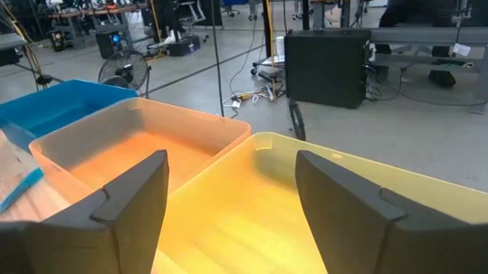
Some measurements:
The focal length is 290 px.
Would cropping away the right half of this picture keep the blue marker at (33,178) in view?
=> yes
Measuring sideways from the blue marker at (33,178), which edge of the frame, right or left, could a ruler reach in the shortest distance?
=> left
